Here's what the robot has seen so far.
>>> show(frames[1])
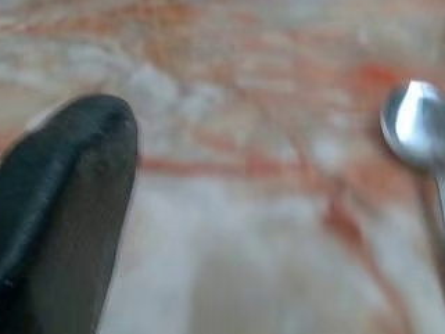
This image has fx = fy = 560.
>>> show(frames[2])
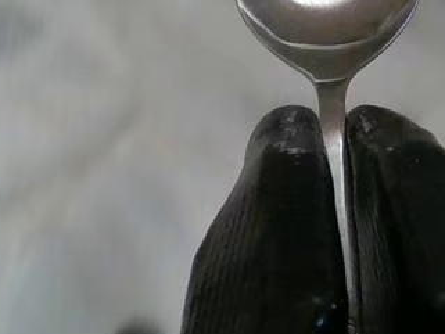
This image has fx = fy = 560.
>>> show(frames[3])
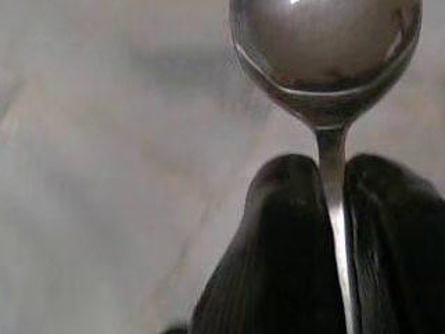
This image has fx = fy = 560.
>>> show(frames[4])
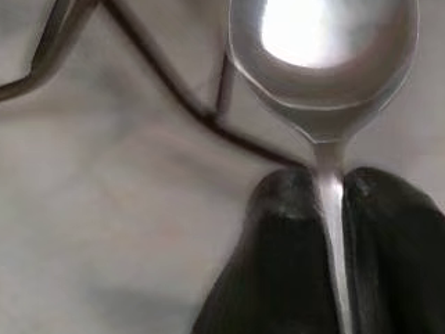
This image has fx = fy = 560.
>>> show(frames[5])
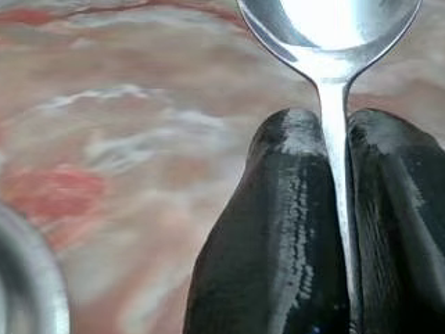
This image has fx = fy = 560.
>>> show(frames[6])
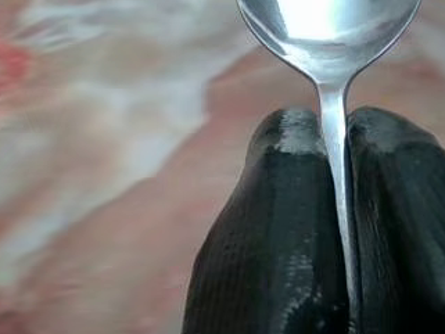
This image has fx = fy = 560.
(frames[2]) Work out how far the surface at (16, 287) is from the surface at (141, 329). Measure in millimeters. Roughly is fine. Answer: 158 mm
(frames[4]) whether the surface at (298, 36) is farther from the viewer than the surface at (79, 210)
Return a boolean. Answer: false
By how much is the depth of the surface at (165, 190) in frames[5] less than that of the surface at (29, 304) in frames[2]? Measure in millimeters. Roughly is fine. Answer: 412 mm
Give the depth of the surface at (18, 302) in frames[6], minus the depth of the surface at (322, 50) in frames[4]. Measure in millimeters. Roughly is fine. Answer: 21 mm
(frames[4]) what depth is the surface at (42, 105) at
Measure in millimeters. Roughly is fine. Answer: 878 mm
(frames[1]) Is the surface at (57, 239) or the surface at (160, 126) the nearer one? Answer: the surface at (57, 239)
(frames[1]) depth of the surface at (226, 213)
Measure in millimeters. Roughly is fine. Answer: 212 mm
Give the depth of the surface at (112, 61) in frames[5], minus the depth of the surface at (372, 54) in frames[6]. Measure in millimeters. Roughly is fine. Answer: 303 mm
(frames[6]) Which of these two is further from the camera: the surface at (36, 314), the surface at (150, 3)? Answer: the surface at (150, 3)
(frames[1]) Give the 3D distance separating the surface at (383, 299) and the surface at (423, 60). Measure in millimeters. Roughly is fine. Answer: 231 mm
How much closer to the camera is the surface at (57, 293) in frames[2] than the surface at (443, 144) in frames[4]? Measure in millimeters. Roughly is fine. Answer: 197 mm
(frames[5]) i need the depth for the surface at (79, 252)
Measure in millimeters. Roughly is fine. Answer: 220 mm
